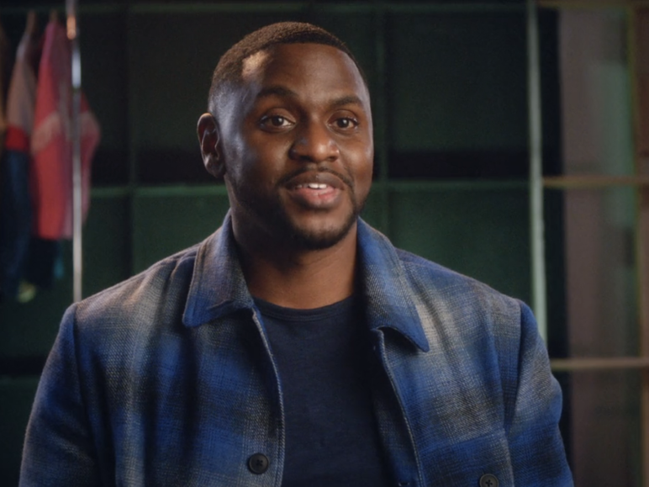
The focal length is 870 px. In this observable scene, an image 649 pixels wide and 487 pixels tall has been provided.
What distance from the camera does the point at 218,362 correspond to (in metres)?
1.15

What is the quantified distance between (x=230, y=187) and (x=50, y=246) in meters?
1.88

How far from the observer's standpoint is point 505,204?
3438mm

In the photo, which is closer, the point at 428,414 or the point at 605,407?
the point at 428,414

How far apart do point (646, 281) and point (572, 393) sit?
0.50 m

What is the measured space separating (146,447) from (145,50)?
2.53 metres

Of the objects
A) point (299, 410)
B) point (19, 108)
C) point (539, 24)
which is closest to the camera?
point (299, 410)

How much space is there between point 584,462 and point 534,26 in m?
1.65

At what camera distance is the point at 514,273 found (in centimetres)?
342

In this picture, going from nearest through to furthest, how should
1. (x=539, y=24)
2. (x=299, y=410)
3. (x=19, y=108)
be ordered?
1. (x=299, y=410)
2. (x=19, y=108)
3. (x=539, y=24)

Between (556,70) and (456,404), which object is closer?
(456,404)

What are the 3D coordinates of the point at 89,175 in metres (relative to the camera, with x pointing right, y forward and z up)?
(-0.89, 3.28, 0.26)

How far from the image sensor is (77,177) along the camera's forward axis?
298 cm

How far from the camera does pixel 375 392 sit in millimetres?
1136

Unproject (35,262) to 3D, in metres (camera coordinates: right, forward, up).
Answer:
(-0.96, 2.89, -0.06)

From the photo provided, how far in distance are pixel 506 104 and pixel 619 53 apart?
45cm

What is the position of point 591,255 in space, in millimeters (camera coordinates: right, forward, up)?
(996, 3296, -44)

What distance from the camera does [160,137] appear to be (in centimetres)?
340

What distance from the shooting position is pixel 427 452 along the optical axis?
44.7 inches

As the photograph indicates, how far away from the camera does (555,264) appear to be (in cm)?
333

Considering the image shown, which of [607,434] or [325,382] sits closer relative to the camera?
[325,382]

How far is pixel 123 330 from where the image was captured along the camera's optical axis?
45.4 inches

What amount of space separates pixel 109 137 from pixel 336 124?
245 centimetres
